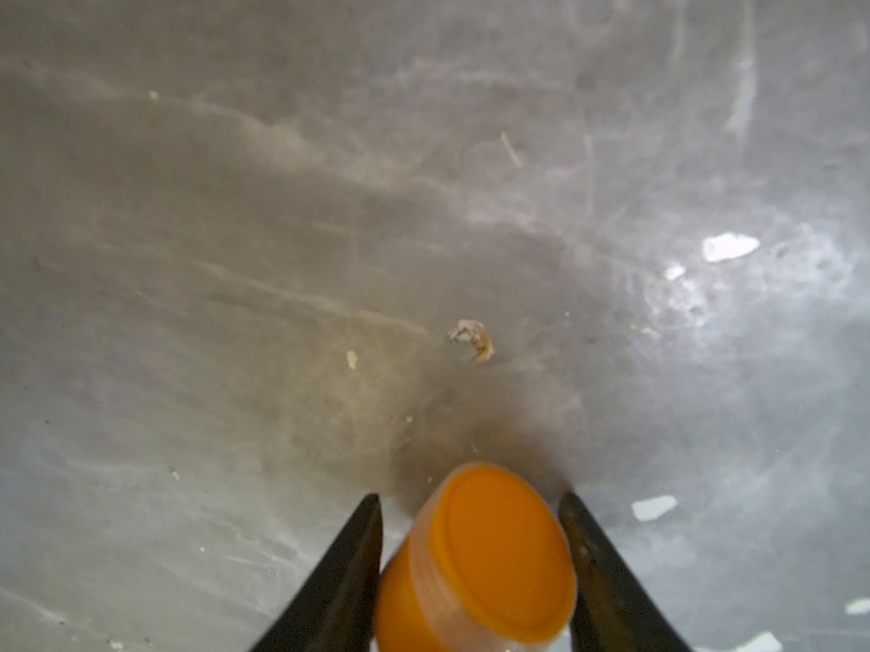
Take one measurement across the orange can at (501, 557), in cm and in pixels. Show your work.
True size ≈ 3.6 cm
Edges: (393, 557), (570, 557)
Size in the image = 570 - 393 = 177 px
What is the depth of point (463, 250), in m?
0.075
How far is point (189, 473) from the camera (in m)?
0.114
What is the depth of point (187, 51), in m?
0.070
